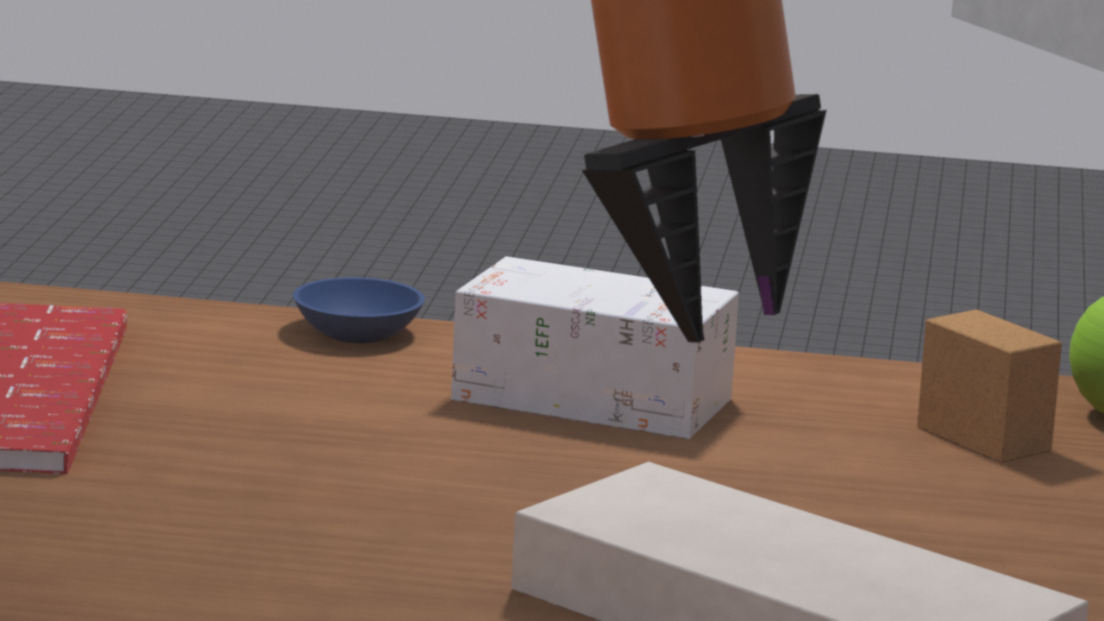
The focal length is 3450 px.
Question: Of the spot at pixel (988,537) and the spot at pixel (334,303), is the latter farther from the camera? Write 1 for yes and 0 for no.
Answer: 1

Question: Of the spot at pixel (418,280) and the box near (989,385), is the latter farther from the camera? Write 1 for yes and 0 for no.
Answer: 0

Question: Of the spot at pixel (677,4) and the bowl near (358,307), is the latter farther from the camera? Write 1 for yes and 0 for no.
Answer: 1

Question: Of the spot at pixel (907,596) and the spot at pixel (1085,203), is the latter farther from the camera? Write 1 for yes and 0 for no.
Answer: 1

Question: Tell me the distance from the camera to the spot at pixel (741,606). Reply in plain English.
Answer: The range from the camera to the spot at pixel (741,606) is 155 centimetres.

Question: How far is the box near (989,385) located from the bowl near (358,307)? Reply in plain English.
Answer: The distance separating the box near (989,385) and the bowl near (358,307) is roughly 40 centimetres.

